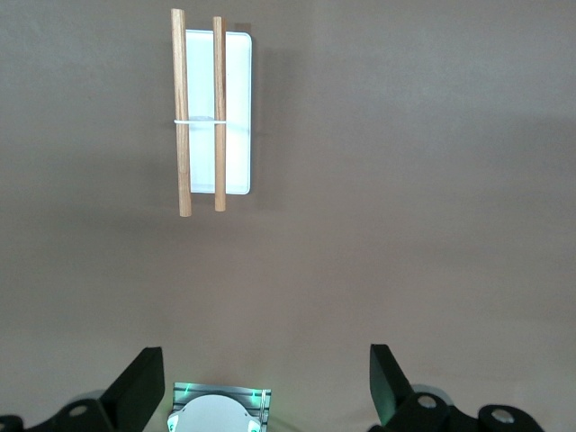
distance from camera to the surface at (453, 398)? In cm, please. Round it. 72 cm.
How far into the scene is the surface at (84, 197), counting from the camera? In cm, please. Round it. 57 cm.
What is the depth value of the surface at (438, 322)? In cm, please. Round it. 66 cm.
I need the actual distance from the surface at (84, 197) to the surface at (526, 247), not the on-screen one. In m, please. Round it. 0.77 m.
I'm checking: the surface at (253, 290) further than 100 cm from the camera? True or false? False.
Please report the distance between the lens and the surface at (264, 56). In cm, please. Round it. 52 cm.
